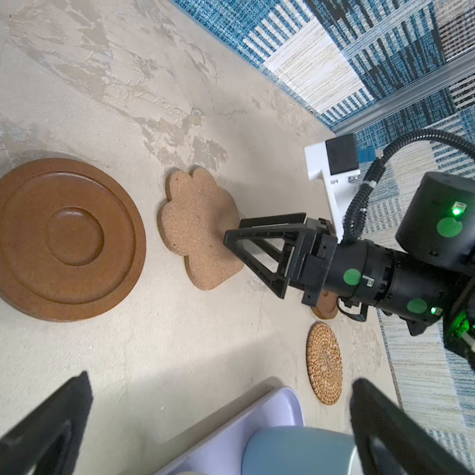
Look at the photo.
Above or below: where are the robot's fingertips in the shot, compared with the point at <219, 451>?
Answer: above
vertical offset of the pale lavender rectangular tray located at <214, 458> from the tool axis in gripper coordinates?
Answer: down: 0.18 meters
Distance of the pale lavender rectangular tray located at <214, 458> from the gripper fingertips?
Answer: approx. 0.20 meters
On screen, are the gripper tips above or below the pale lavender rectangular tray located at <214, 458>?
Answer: above
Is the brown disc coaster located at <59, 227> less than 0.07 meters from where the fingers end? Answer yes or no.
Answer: no
